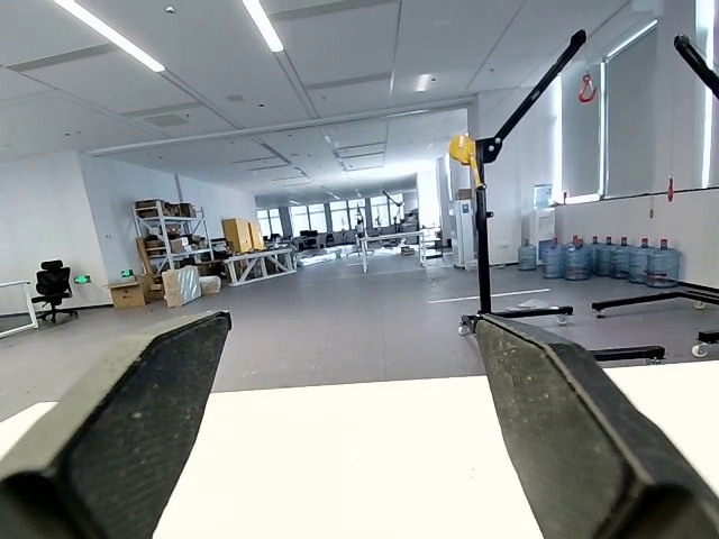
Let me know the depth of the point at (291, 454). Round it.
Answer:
33 cm
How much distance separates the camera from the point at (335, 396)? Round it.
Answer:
43 cm
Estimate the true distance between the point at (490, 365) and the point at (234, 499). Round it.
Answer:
28 cm
